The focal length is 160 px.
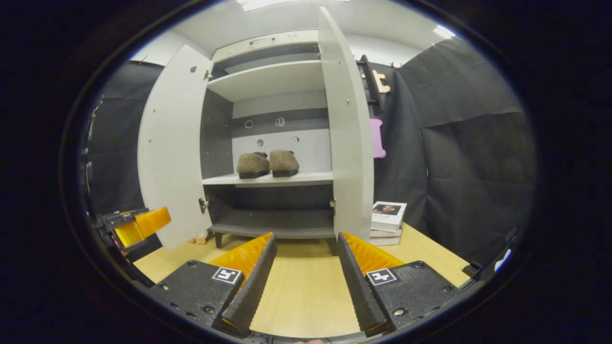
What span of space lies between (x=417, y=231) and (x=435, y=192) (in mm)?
557

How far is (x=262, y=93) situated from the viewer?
0.637 metres

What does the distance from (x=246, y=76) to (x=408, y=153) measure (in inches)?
43.62

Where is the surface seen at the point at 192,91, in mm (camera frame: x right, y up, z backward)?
(-424, 359, -357)

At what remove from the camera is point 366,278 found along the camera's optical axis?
0.066 metres

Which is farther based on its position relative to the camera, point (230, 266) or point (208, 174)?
point (208, 174)

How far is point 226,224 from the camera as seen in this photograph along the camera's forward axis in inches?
19.31

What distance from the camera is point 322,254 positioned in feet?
1.532

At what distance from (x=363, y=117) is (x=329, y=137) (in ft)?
1.716

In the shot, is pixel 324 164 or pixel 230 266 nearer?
pixel 230 266

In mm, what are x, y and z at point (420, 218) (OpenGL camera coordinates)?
(950, -404, -956)

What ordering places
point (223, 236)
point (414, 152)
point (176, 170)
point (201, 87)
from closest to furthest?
1. point (176, 170)
2. point (201, 87)
3. point (223, 236)
4. point (414, 152)

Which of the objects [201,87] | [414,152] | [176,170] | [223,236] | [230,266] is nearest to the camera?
[230,266]

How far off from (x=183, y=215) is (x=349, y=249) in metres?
0.483

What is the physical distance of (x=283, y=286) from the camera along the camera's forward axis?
0.309m

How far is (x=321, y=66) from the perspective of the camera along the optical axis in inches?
16.92

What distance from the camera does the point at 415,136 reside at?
87.9 cm

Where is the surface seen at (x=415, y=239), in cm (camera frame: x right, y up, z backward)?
(46.7, -30.8, -47.4)

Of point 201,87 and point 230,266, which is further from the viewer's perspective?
point 201,87

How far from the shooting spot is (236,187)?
72.0 cm

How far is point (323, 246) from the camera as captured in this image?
52.6 centimetres

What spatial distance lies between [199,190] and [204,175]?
0.080 m

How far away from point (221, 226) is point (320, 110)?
27.79 inches
